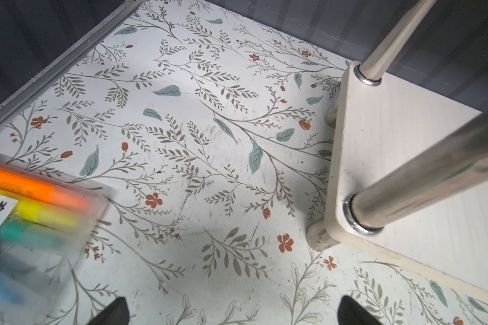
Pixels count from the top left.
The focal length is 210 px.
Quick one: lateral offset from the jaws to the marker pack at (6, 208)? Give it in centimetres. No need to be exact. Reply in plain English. Measured sideways from the fingers, the position of the marker pack at (6, 208) is 16 centimetres to the left.
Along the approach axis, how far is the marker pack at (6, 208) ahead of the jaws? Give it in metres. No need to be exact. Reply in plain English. The along-axis distance from the fingertips to the marker pack at (6, 208) works out to 0.07 metres.
